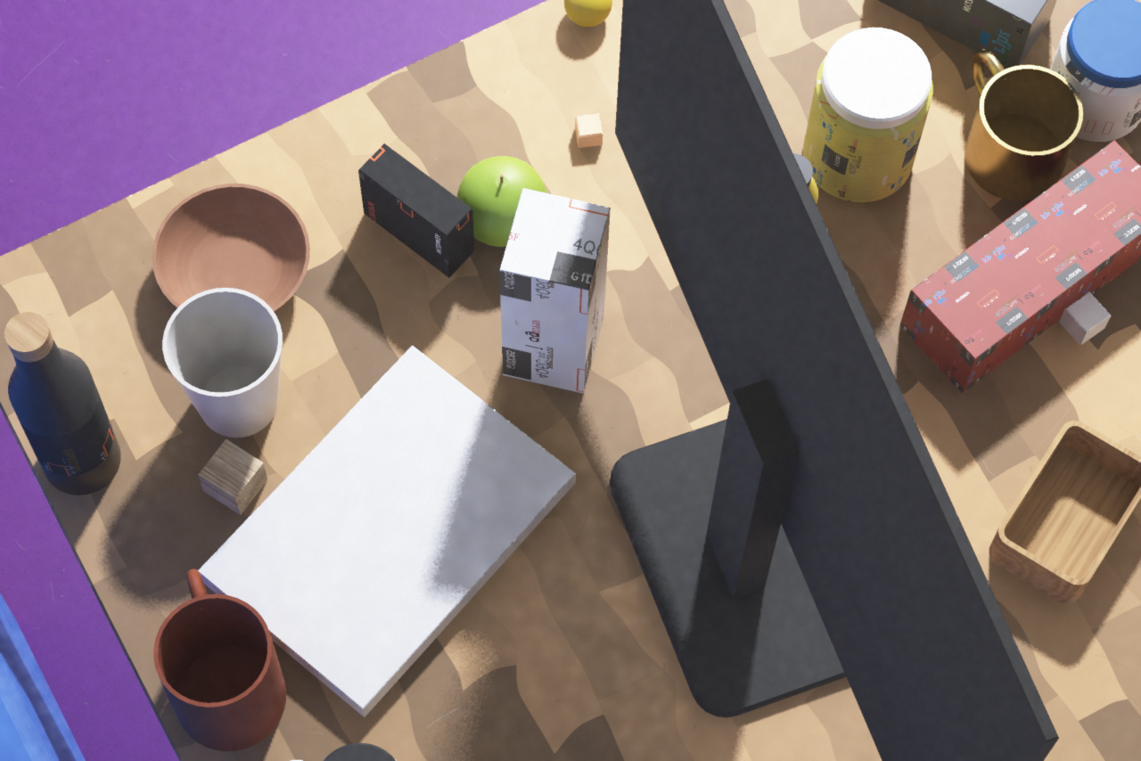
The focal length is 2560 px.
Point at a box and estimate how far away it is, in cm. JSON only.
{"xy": [416, 210], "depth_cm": 195.8}
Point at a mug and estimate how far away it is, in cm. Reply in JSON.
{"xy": [219, 668], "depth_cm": 188.2}
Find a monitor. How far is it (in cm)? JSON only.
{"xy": [795, 440], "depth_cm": 166.6}
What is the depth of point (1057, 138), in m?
2.068
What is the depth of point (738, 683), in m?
1.877
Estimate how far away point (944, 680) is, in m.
1.496
